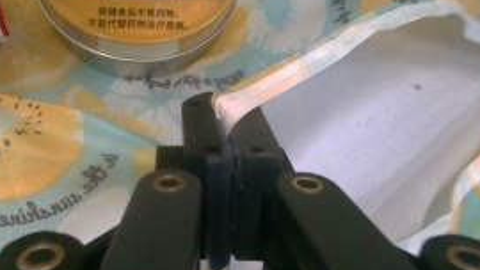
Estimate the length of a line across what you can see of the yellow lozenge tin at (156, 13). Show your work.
Actual size ≈ 6.0 cm
Edge pixels: (47, 13), (230, 13)
Size in the image = 230 − 47 = 183 px
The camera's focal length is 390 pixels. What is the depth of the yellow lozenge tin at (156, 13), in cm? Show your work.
Depth = focal length × actual size / size in the image = 390 × 6.0 / 183 = 12.8 cm
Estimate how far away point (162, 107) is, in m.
0.14
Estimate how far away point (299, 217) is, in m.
0.07
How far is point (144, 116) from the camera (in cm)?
13.5
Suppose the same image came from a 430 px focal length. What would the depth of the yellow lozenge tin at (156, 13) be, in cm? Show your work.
Depth = focal length × actual size / size in the image = 430 × 6.0 / 183 = 14.1 cm
